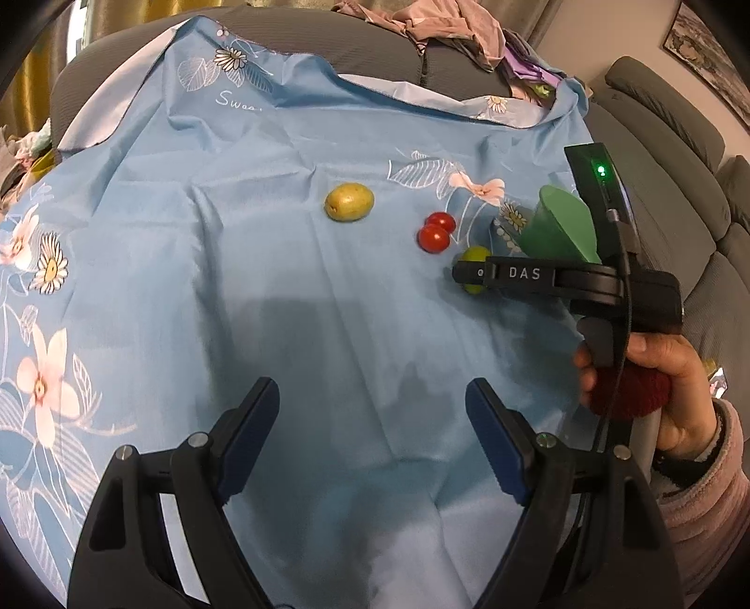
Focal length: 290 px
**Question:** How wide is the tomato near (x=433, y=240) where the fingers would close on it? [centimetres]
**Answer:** 3 cm

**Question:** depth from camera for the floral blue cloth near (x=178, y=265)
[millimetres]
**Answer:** 152 mm

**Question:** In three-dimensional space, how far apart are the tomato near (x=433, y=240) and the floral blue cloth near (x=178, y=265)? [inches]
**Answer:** 8 in

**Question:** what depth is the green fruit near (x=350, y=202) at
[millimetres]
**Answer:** 239 mm

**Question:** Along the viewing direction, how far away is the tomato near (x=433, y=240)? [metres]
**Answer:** 0.25 m

